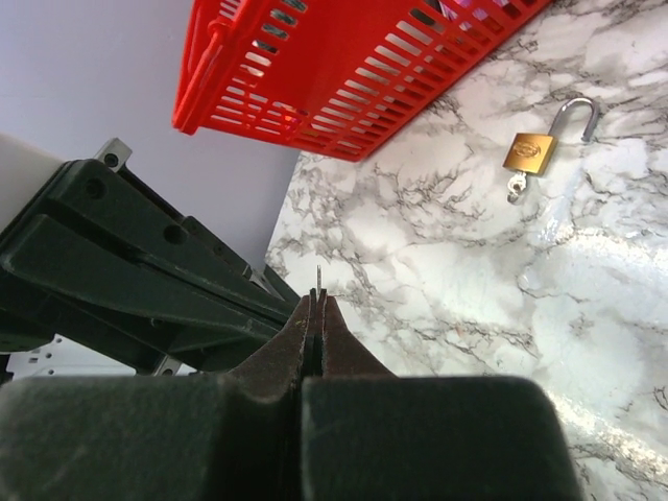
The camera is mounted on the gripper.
In this image, which is closer: point (235, 142) or point (473, 324)? -> The nearer one is point (473, 324).
If I'm looking through this camera, how far away is point (384, 277) (centimetres)? Round it. -> That's 47 cm.
How far is point (526, 45) from me, looking through this camera (centimetres)? Round it. -> Looks like 37 cm.
